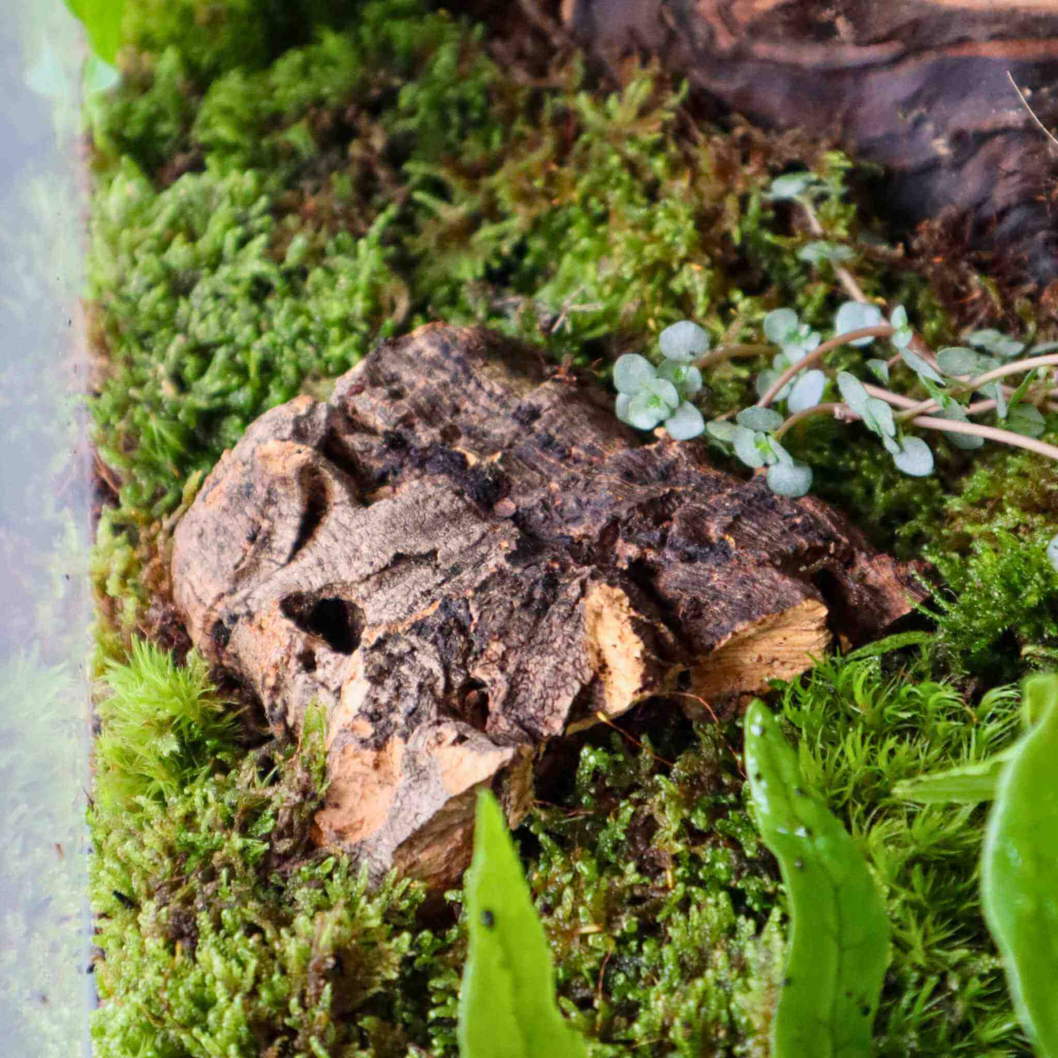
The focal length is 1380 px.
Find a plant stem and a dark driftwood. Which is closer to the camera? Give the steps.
Plant stem: at (822, 353), depth ≈ 21.8 cm
Dark driftwood: at (495, 579), depth ≈ 19.3 cm
Comparison: 19.3 < 21.8
Closer: dark driftwood
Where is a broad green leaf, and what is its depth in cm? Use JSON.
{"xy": [954, 784], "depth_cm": 15.8}
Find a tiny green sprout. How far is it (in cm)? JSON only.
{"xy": [664, 384], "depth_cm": 21.3}
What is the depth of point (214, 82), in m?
0.286
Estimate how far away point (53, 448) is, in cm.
23.0
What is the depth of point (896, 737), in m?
0.189
